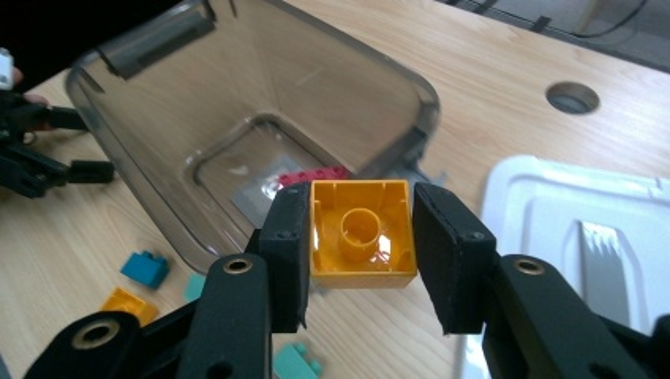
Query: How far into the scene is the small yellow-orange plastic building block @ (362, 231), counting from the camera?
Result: 10.6 cm
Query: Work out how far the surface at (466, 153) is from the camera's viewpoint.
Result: 32.5 cm
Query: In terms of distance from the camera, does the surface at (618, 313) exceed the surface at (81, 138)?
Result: no
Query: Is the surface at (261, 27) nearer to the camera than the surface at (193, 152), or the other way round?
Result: the surface at (261, 27)
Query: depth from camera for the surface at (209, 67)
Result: 32.0 cm
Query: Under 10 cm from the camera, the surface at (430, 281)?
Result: yes
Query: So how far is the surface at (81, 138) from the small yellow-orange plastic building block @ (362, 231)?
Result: 42.4 cm
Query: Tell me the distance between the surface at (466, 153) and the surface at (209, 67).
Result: 25.6 cm
